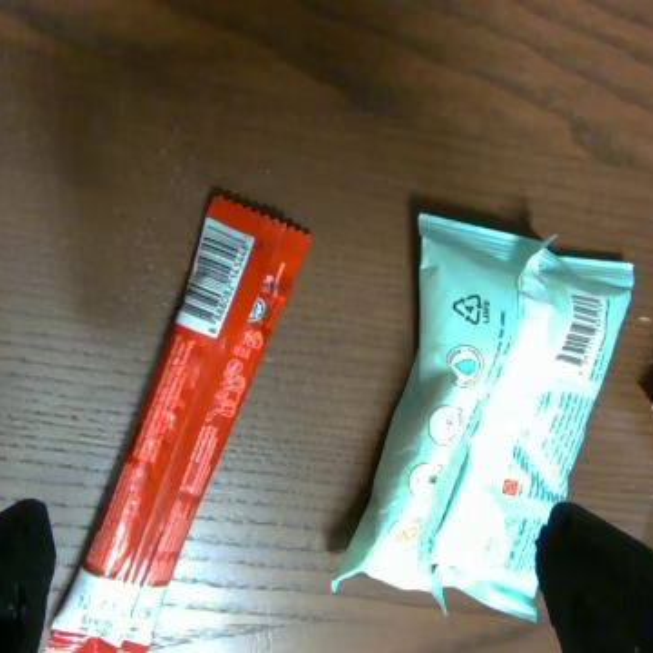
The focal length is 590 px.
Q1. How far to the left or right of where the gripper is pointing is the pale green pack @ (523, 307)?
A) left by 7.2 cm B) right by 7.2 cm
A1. B

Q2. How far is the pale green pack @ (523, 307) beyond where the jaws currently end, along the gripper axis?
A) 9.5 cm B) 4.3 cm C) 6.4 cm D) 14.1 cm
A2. A

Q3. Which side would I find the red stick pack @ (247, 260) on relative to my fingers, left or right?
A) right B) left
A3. B

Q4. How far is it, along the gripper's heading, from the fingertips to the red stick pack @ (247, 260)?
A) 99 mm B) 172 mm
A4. A

